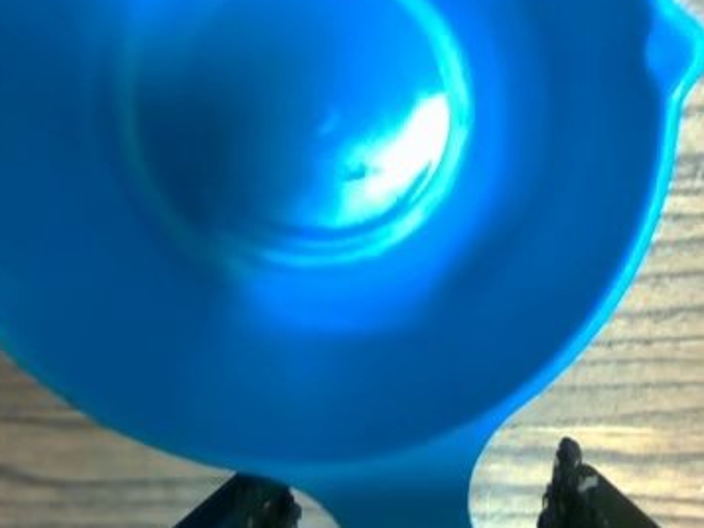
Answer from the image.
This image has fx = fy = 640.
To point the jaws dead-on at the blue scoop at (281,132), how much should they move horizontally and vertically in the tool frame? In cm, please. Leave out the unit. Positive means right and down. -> [-2.5, -4.4]
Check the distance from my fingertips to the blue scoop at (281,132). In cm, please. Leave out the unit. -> 6.3
